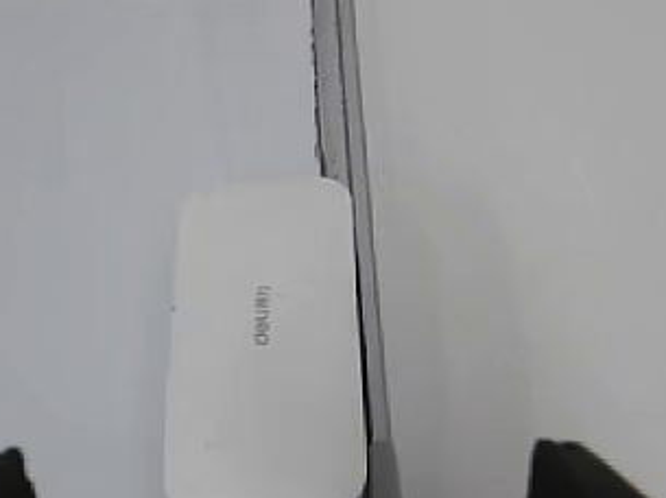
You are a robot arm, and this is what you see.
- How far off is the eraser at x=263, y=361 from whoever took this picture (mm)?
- 349 millimetres
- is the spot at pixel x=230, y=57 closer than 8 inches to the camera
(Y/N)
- N
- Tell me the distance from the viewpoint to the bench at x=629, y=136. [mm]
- 445 millimetres
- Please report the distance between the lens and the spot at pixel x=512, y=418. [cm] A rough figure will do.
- 37 centimetres
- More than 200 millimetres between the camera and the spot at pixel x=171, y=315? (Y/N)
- Y
